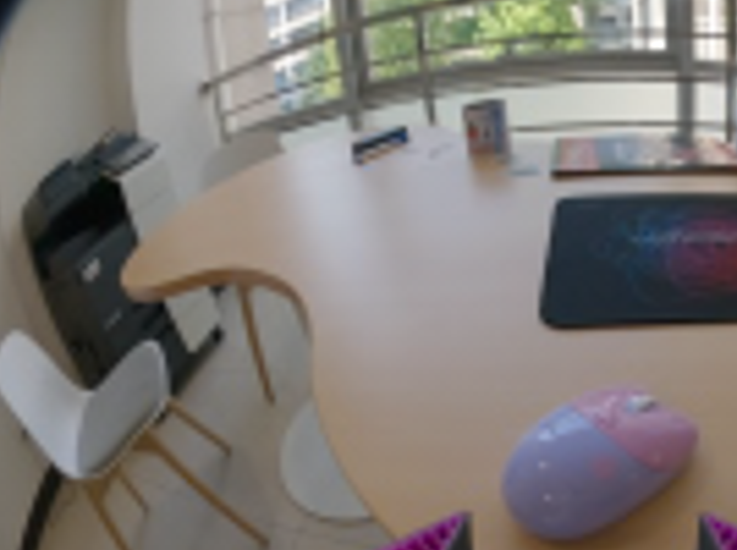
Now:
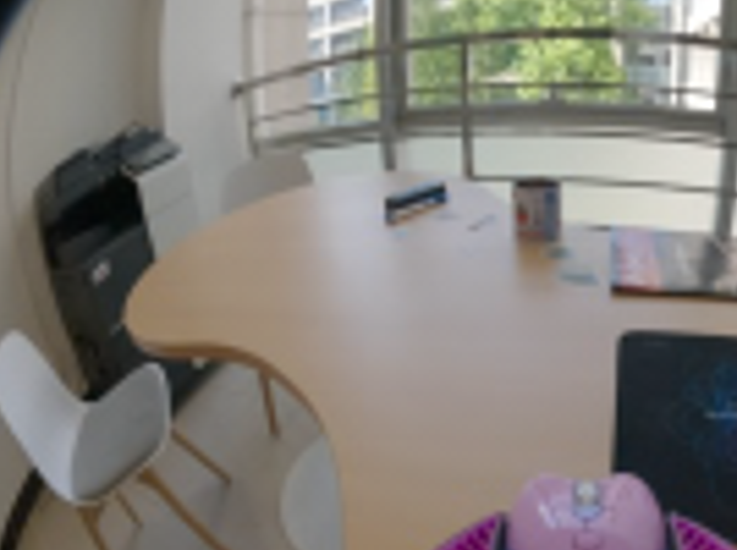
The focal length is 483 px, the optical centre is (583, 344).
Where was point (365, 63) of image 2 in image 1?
[326, 44]
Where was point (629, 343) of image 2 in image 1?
[564, 205]
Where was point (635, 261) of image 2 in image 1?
[574, 154]
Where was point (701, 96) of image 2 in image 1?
[650, 36]
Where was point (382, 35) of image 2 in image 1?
[339, 17]
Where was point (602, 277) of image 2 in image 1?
[544, 168]
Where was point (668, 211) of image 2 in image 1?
hidden
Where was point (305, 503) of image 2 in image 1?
[303, 458]
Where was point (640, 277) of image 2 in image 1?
[578, 163]
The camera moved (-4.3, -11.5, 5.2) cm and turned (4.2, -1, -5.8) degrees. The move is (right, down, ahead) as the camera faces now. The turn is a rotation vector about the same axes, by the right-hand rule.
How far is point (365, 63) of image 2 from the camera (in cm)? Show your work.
In image 1: (326, 44)
Lens distortion: too large to triangulate
Depth ≈ 176.9 cm
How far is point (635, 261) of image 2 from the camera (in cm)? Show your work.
In image 1: (574, 154)
Lens distortion: too large to triangulate
Depth ≈ 63.1 cm
